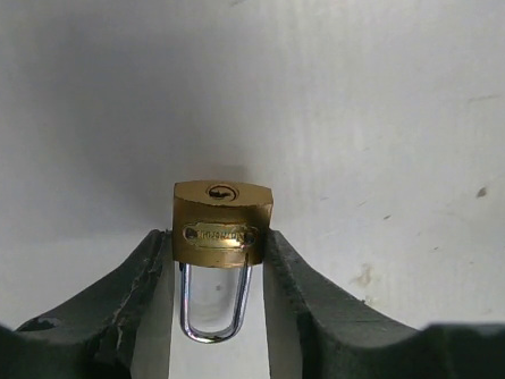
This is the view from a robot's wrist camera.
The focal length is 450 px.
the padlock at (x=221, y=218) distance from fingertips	0.021 m
